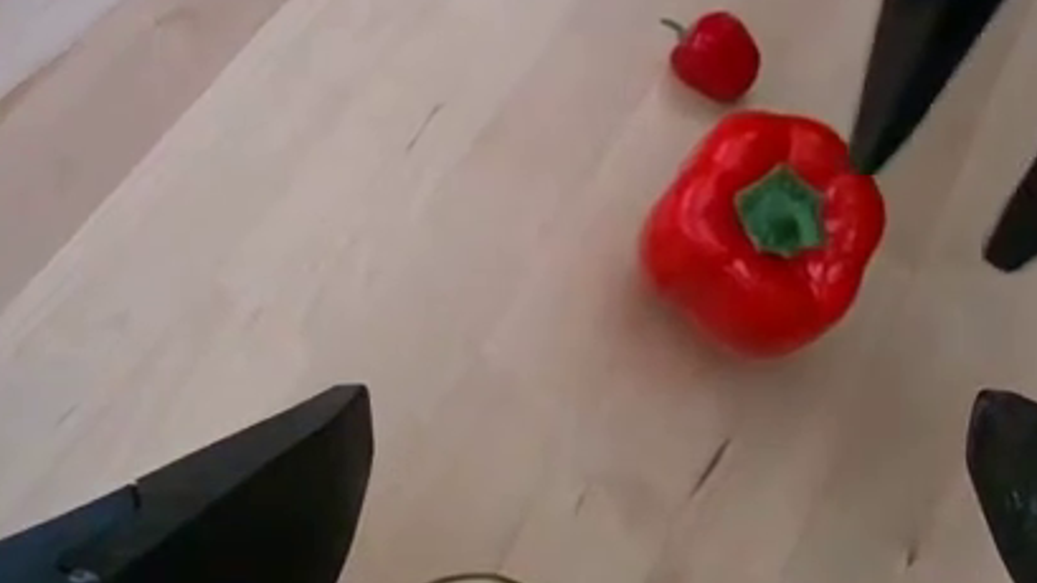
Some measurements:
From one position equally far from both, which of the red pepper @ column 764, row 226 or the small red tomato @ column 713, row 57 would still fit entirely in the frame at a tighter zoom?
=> The small red tomato.
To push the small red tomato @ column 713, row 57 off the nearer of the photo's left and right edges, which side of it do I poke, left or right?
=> Left.
